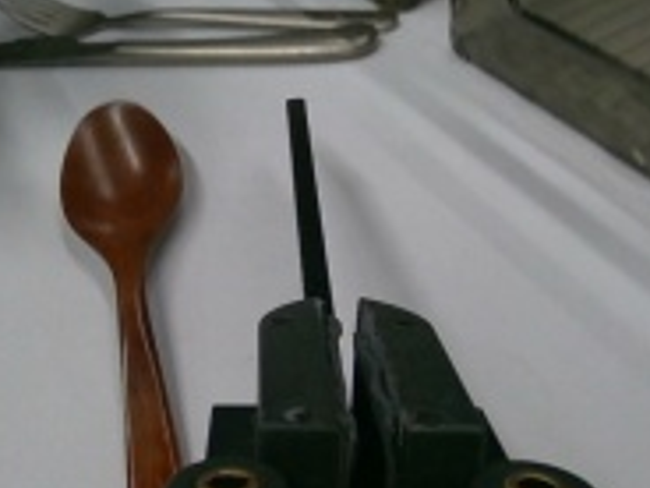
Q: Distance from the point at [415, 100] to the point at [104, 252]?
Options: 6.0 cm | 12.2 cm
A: 12.2 cm
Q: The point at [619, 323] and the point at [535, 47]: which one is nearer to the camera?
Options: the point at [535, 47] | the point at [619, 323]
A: the point at [619, 323]
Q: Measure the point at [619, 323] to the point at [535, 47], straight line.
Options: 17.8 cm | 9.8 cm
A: 9.8 cm
